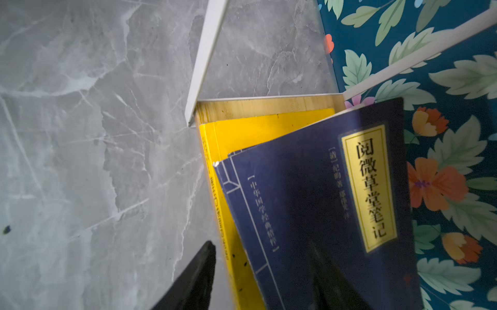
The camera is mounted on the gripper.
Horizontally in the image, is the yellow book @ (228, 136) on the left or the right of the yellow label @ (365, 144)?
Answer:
left
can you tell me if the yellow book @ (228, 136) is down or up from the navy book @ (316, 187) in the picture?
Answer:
up
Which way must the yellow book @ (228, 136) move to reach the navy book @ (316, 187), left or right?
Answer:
right
